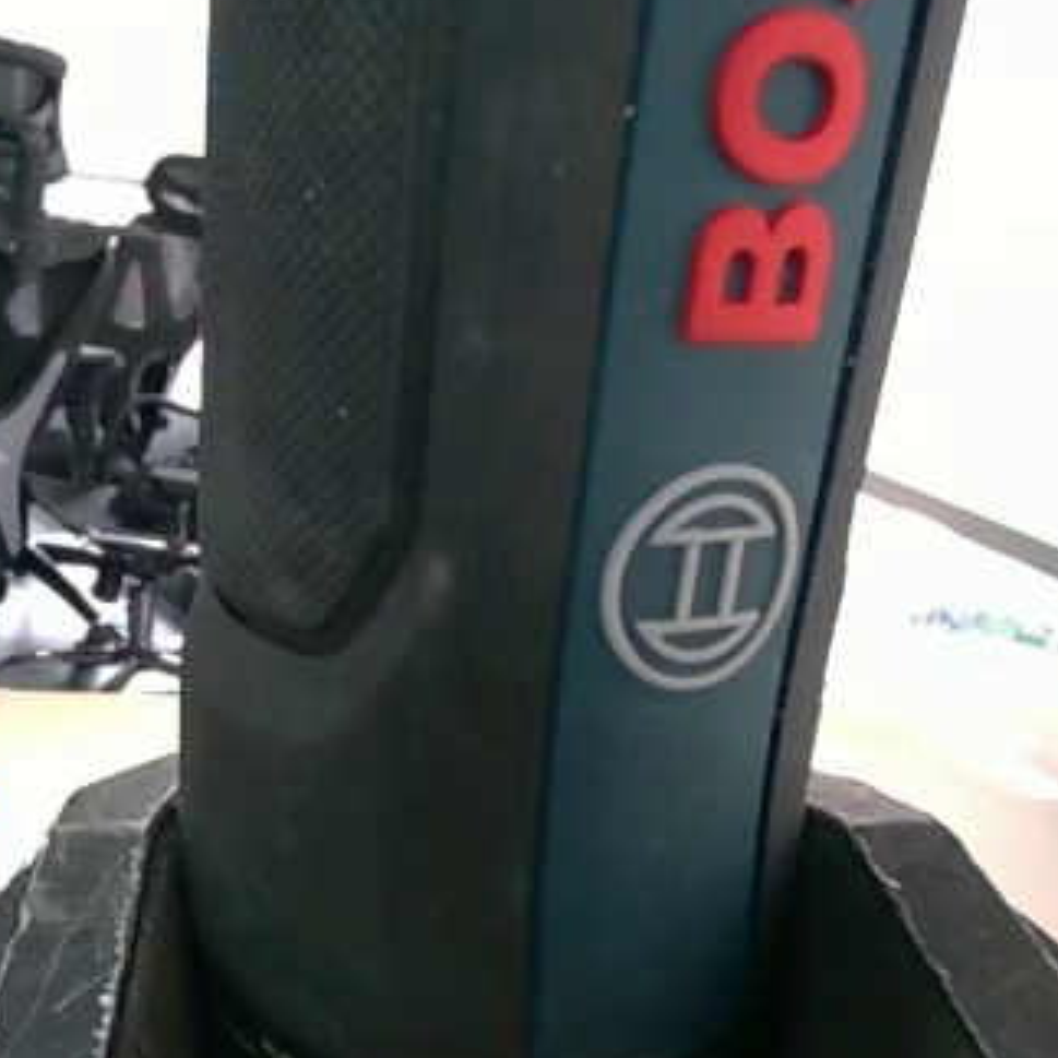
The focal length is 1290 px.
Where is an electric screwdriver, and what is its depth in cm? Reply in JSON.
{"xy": [568, 139], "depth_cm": 5.3}
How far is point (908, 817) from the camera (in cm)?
7.7
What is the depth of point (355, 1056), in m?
0.07
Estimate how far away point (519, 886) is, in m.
0.06
